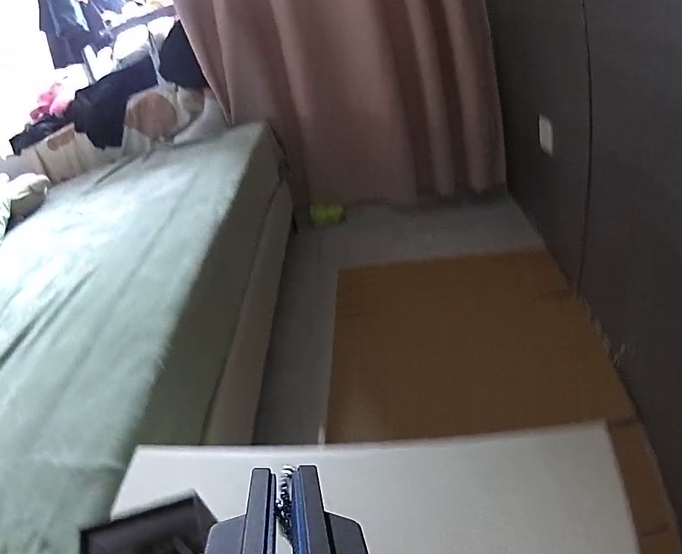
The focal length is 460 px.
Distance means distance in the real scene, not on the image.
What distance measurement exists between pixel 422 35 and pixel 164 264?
1083mm

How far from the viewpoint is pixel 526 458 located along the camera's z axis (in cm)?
31.8

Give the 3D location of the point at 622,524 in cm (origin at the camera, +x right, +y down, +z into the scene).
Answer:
(21.2, 16.2, 25.0)

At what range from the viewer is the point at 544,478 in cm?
30.0

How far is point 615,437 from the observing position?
0.749 meters

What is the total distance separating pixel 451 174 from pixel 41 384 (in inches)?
55.11

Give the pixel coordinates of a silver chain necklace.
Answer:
(284, 493)

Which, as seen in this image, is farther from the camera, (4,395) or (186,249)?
(186,249)

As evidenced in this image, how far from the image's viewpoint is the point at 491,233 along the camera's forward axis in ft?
4.721

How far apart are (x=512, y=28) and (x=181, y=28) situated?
1084 mm

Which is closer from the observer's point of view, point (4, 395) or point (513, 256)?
point (4, 395)

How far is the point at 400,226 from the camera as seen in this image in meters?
1.568

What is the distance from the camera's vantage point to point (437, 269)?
132.3 cm

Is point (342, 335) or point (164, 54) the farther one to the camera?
point (164, 54)

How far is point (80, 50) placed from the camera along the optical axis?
1.705 meters

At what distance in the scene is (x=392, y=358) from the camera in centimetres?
105.1

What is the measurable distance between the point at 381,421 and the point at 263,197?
2.105 feet

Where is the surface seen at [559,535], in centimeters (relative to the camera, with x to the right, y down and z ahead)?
(16.1, 17.0, 25.9)
